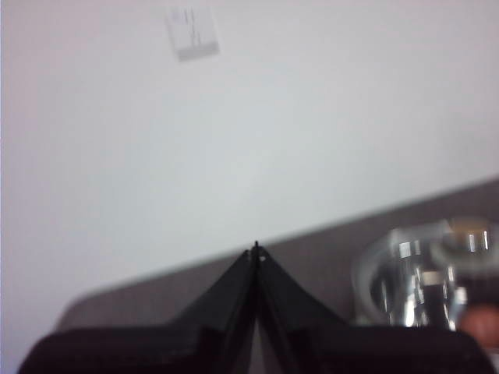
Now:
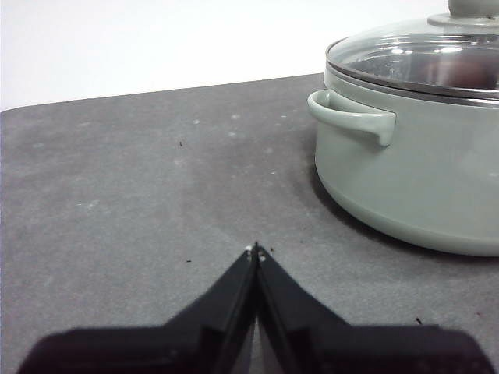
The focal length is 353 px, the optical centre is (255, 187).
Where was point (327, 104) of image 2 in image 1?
hidden
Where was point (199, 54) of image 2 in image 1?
[237, 226]
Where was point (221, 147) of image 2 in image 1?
hidden
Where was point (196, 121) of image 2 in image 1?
hidden
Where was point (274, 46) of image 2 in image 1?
[299, 207]
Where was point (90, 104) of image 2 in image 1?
[151, 287]
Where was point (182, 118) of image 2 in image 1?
hidden
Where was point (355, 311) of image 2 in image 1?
out of view
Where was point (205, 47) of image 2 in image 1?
[241, 220]
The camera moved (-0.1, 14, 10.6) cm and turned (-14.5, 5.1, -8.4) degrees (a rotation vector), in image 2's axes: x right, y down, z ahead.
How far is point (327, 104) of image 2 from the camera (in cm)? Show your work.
In image 1: hidden, so can't triangulate
Estimated depth: about 29.5 cm
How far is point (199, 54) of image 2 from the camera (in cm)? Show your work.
In image 1: (237, 226)
Lens distortion: small
With the camera's turn undone = (237, 226) rotated by (14.5, -5.1, 8.4) degrees = (206, 131)
Shift in y = 131 - 54 = 77 px
Pixels from centre = 131 - 187 = -56 px
Depth = (focal length * move down - pixels from centre * move ahead) / shift = (353 * 14 - (-56) * 10.6) / 77 = (4942 - (-593.6)) / 77 = 5535.6 / 77 = 71.9 cm
